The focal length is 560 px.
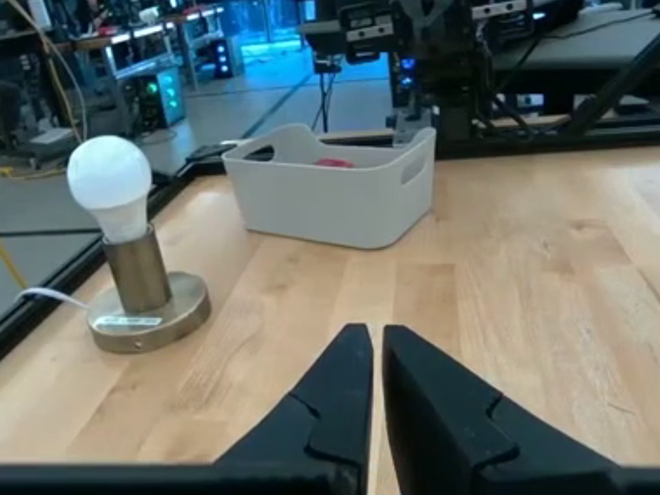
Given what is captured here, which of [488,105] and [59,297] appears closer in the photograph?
[59,297]

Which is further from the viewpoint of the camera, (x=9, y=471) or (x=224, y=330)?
(x=224, y=330)

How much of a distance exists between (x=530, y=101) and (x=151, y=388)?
2.770 feet

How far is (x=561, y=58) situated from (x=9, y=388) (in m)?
0.910

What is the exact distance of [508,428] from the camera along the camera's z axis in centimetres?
6.7

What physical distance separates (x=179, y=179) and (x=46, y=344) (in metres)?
0.368

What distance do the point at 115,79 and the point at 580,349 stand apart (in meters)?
4.214

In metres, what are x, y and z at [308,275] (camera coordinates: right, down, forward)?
(-0.020, 0.025, 0.510)

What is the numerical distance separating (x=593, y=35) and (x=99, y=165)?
3.292ft

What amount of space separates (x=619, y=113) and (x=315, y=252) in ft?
1.815

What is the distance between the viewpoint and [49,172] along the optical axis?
154.86 inches

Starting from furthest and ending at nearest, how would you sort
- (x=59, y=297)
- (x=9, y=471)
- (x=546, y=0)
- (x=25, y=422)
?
(x=546, y=0) > (x=59, y=297) > (x=25, y=422) > (x=9, y=471)

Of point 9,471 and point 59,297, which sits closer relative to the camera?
point 9,471

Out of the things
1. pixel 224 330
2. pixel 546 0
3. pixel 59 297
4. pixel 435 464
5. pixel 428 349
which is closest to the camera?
pixel 435 464

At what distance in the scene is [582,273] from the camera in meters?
0.457

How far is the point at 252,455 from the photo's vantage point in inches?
2.34

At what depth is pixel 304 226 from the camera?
55.9 centimetres

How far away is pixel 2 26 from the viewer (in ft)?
11.528

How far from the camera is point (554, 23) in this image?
4.026 ft

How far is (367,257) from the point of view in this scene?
524 millimetres

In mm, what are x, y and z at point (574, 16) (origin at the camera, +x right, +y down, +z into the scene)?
(562, -533, 1295)

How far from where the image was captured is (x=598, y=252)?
48.3 centimetres

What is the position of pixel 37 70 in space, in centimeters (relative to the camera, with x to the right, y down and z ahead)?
(-199.0, -120.3, 375.7)
